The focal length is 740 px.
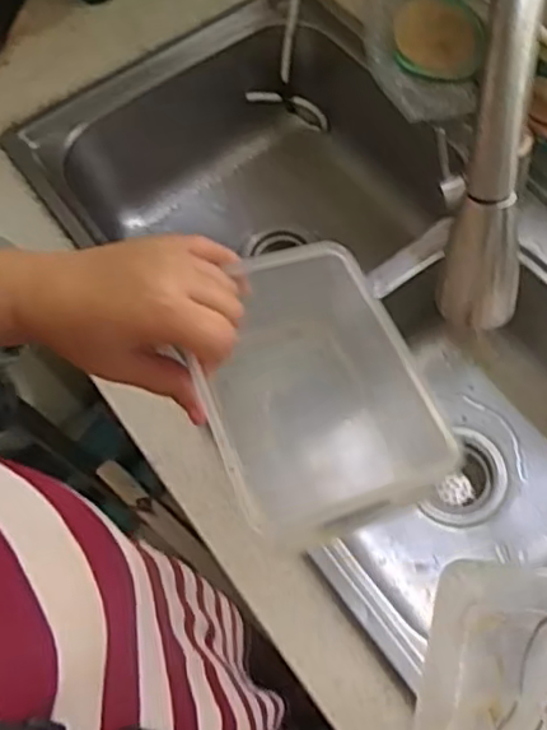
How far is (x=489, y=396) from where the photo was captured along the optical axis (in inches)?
33.63

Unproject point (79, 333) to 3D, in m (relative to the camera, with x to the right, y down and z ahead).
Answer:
(-0.106, -0.019, 0.426)

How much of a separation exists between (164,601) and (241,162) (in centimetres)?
77.2

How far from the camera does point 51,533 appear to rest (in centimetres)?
33.3

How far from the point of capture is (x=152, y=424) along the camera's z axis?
27.97 inches

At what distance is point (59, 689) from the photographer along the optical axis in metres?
0.311

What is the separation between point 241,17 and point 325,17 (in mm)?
107

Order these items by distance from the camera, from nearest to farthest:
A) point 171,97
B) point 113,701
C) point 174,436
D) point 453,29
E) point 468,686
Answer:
1. point 113,701
2. point 468,686
3. point 174,436
4. point 453,29
5. point 171,97

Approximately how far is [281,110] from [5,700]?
87.3 centimetres

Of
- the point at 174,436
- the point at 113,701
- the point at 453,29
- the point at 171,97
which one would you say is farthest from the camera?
the point at 171,97

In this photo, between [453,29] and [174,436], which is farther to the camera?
[453,29]

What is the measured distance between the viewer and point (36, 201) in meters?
0.865

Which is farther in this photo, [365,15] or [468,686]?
[365,15]

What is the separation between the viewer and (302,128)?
1.041m

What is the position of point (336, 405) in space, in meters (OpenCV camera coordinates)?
(0.074, 0.044, 0.844)

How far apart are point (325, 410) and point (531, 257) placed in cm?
28.8

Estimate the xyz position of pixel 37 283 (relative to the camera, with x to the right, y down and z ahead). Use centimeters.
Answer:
(-12.9, -4.7, 42.6)

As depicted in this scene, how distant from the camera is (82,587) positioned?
334 mm

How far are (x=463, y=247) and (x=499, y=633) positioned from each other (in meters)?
0.243

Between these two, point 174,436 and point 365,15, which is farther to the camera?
point 365,15

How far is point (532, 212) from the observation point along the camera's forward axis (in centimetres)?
76.0

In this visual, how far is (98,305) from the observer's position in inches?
16.24

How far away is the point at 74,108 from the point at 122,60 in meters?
0.090
